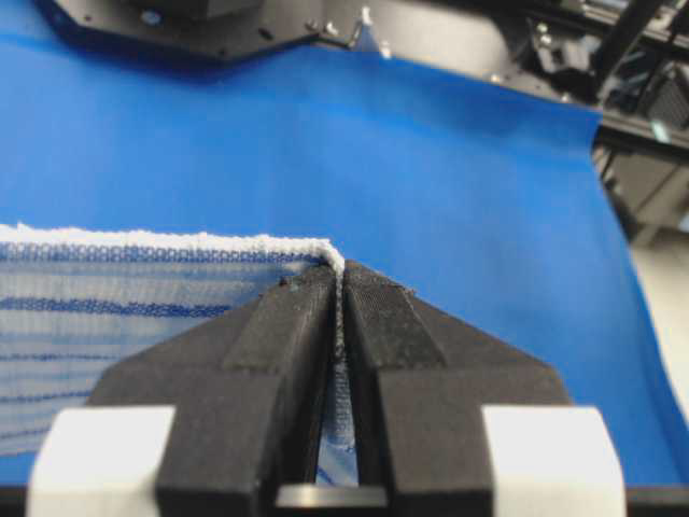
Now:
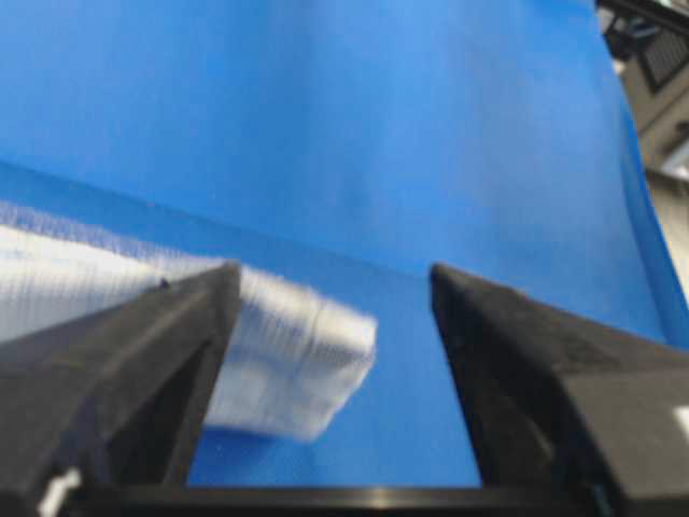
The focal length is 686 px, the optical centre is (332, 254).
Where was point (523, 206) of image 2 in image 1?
hidden
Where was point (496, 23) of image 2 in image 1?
[494, 198]
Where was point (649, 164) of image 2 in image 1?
[665, 222]
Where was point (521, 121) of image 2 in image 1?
[530, 314]
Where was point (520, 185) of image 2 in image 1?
hidden
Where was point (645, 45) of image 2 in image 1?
[647, 104]
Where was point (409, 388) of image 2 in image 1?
out of view
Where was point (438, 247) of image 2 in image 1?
hidden
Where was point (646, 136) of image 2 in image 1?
[659, 195]
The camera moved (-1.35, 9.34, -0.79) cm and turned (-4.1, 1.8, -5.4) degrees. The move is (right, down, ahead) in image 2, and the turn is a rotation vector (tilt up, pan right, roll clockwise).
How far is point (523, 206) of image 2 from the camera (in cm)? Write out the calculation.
Match in image 1: hidden, so can't triangulate
Estimated depth ~ 35.6 cm
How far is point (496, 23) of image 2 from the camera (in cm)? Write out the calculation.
Match in image 1: (494, 198)
Lens distortion: small
Corrected for the turn = (494, 198) rotated by (4.1, -1.8, 5.4) degrees = (479, 163)
Disparity in y = 163 - 23 = 140 px
Pixels from centre = 163 - 254 = -91 px
Depth = (focal length * move down - pixels from centre * move ahead) / disparity = (686 * 9.34 - (-91) * (-0.79)) / 140 = (6407.24 - 71.89) / 140 = 6335.35 / 140 = 45.3 cm
